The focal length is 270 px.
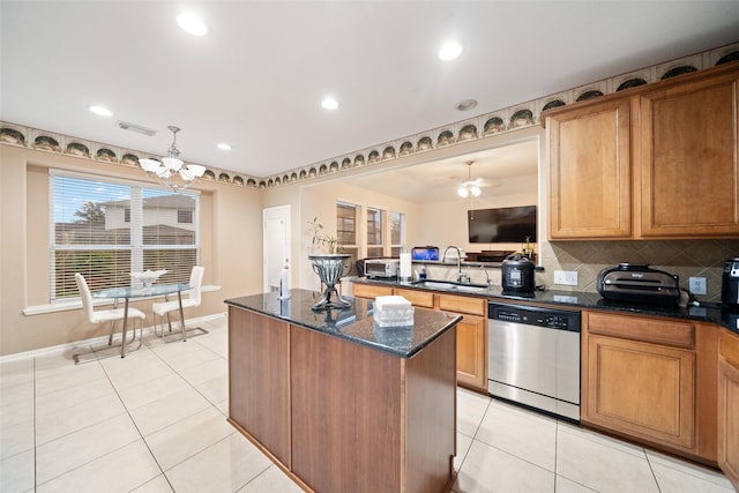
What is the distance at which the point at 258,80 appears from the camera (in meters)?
2.25

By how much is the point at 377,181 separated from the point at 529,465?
16.7 feet

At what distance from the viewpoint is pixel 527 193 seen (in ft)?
20.7

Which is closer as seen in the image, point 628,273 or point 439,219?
point 628,273

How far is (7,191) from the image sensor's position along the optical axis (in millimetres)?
3047

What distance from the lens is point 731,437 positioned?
4.76ft

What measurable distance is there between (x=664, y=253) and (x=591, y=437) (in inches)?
59.1

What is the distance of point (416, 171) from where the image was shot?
5641 millimetres

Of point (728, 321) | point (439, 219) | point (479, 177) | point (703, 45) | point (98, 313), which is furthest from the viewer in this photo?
point (439, 219)

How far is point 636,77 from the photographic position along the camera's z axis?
216 cm

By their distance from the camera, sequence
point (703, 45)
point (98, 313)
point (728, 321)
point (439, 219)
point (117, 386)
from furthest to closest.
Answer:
point (439, 219) > point (98, 313) > point (117, 386) > point (703, 45) > point (728, 321)

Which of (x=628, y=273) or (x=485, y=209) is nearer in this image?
(x=628, y=273)

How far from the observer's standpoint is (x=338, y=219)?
564 cm

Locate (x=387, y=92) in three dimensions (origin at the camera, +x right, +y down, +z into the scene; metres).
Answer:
(0.16, -1.39, 2.46)

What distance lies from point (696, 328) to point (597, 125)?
1.51 metres

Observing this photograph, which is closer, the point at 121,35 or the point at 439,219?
the point at 121,35

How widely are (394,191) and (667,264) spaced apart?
198 inches

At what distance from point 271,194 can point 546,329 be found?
4.93 metres

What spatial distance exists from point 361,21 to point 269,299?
1.94 meters

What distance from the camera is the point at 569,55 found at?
198cm

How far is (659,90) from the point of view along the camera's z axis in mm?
1877

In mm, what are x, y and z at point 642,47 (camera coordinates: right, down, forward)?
(1917, -1394, 1901)

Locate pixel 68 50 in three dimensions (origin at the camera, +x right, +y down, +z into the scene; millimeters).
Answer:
(-2110, -1377, 1900)
